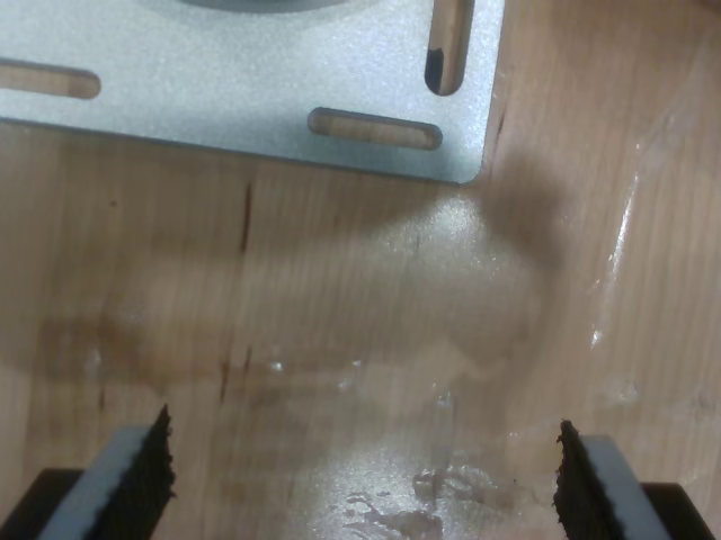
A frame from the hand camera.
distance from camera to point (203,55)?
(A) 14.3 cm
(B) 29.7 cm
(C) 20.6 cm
(A) 14.3 cm
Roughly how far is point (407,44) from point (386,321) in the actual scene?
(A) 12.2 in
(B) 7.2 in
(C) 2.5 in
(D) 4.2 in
(C) 2.5 in
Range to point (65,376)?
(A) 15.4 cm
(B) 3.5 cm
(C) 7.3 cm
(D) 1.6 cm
(A) 15.4 cm
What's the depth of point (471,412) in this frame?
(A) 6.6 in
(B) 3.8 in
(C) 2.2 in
(A) 6.6 in
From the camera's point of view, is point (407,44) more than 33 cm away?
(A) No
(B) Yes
(A) No
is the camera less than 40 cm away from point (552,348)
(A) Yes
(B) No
(A) Yes
